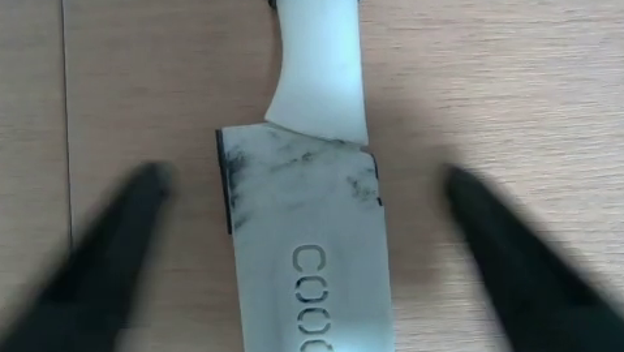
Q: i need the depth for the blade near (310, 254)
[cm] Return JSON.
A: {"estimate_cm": 12.7}
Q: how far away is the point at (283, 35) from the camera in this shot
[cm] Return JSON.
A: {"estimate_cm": 13.6}
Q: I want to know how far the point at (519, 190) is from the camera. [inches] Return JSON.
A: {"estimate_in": 5.9}
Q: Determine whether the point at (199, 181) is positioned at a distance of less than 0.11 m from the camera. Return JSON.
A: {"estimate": false}
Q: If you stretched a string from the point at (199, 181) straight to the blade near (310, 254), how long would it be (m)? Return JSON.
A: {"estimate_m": 0.045}
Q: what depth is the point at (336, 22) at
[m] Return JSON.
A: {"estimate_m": 0.132}
